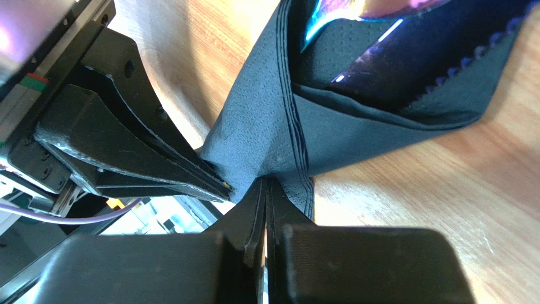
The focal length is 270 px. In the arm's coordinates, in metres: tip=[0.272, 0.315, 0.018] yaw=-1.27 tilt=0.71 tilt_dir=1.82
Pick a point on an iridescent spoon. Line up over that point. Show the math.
Iridescent spoon: at (353, 13)
Where the gripper would land: (276, 171)
Gap right in the picture: about 0.028 m
Gap up in the picture: about 0.095 m
Picture right, in the arm's axes = (cos(yaw), sin(yaw)) = (cos(-1.27), sin(-1.27)) = (0.296, -0.955)
Picture up, in the arm's axes = (-sin(yaw), cos(yaw)) = (0.955, 0.296)
Move = gap right * picture right + gap up * picture up = 0.028 * (0.296, -0.955) + 0.095 * (0.955, 0.296) = (0.099, 0.001) m
New position = tip + move = (0.272, 0.315) + (0.099, 0.001) = (0.371, 0.316) m
Distance to move = sqrt(0.099^2 + 0.001^2) = 0.099 m
Lined up to begin with (within 0.02 m)? 0.099 >= 0.02, so no
